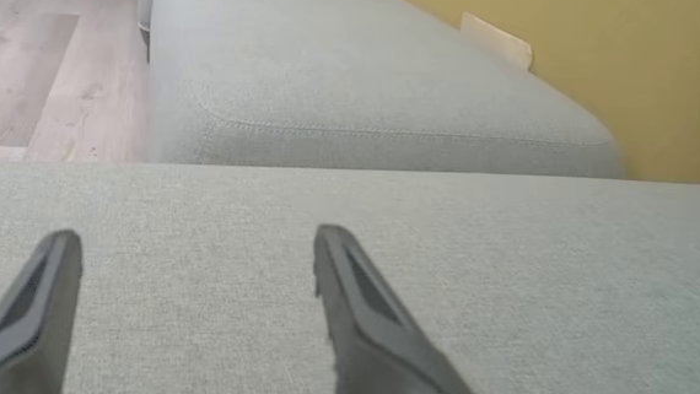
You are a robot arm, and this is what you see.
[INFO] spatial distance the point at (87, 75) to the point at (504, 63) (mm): 1149
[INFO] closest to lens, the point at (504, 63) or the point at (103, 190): point at (103, 190)
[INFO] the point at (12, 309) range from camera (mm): 77
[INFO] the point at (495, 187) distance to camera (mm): 521
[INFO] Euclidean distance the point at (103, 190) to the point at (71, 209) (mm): 35
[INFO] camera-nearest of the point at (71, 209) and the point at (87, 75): point at (71, 209)
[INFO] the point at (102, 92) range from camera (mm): 1532
